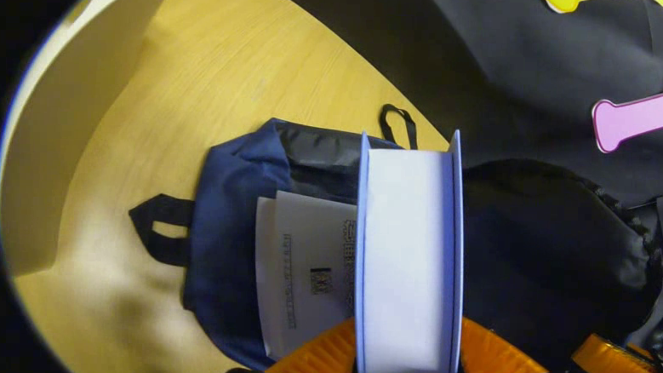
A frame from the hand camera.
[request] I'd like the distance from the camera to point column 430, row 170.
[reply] ~4.0 in
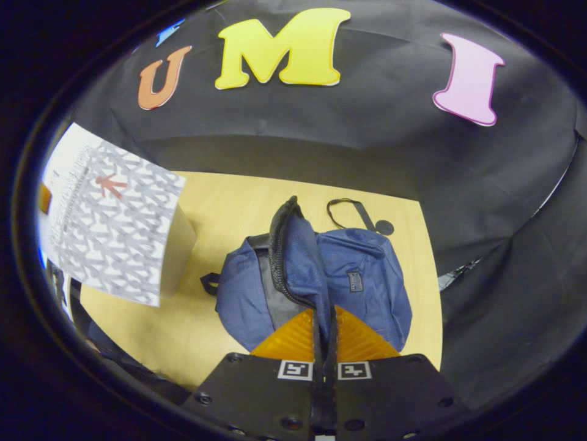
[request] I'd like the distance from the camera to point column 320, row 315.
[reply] ~4.6 in
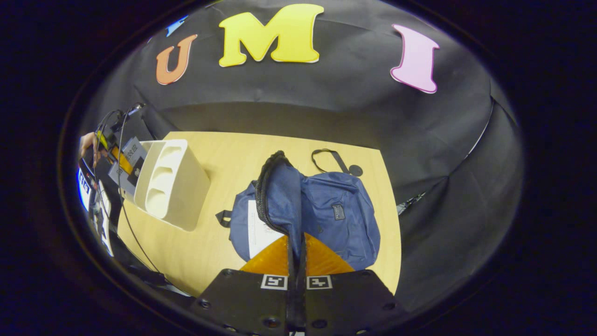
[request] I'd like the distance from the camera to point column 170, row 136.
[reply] ~26.5 in
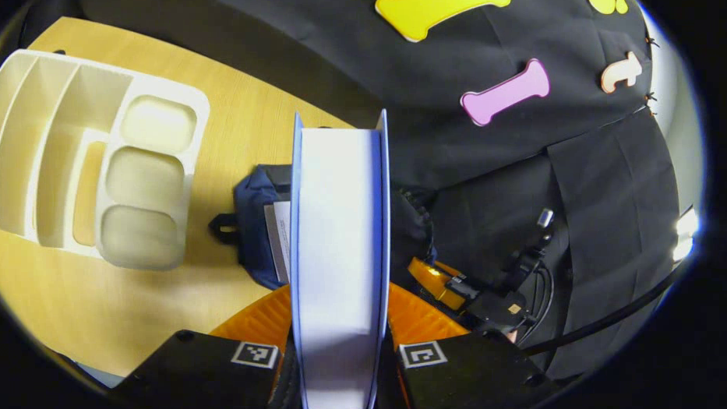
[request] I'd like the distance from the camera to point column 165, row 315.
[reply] ~9.7 in
